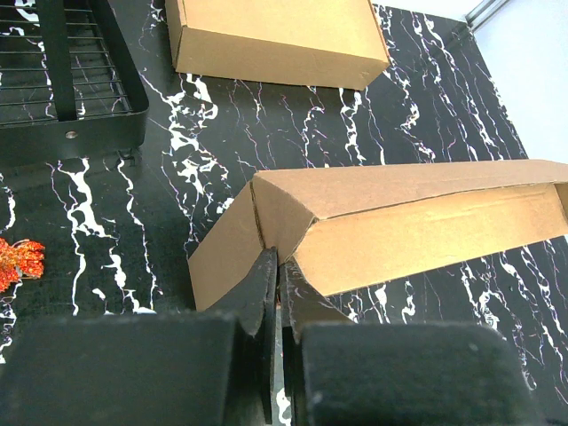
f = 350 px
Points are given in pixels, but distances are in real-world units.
Say how far the spot at (381, 43) is from the spot at (140, 145).
The distance is about 0.324 m.
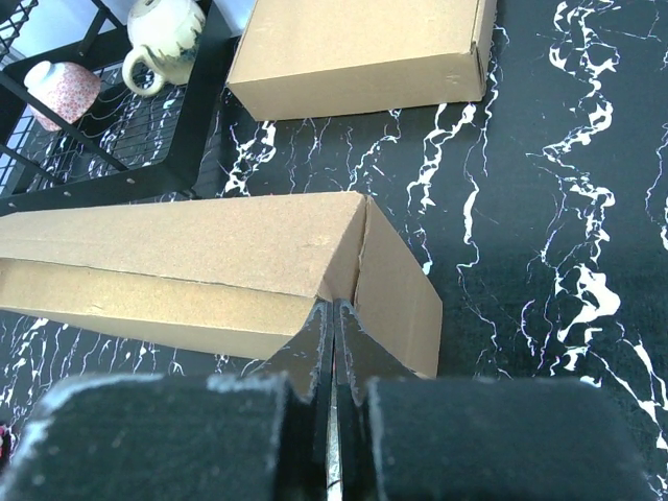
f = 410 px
Say how far the spot at (386, 153) is from the spot at (551, 139).
The distance is about 0.143 m.
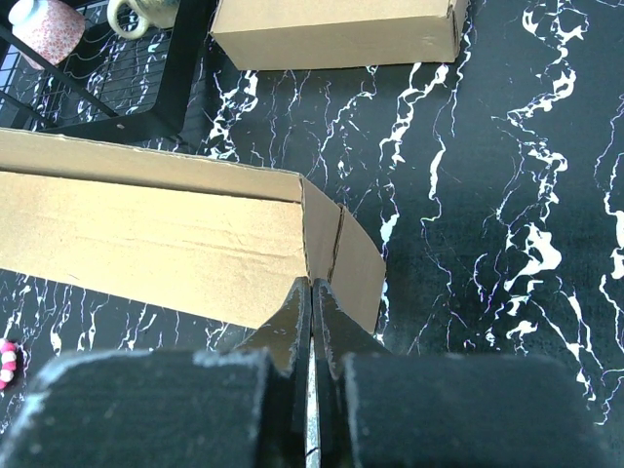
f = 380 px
Say how far the spot at (273, 110) is from the spot at (472, 55).
The distance is about 0.215 m.
